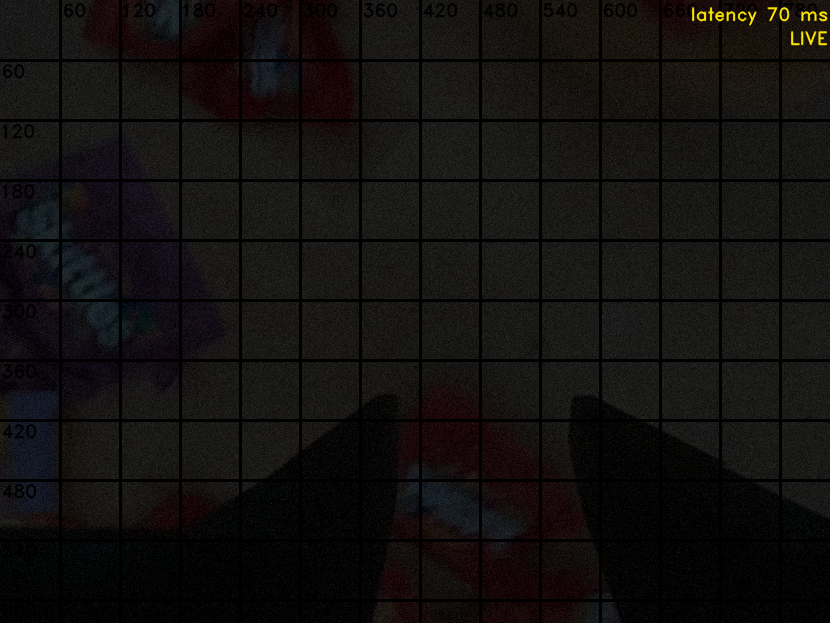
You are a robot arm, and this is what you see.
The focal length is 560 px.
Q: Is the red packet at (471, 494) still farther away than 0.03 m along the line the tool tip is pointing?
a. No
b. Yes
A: b
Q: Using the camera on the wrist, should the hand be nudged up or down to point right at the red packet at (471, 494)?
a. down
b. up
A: a
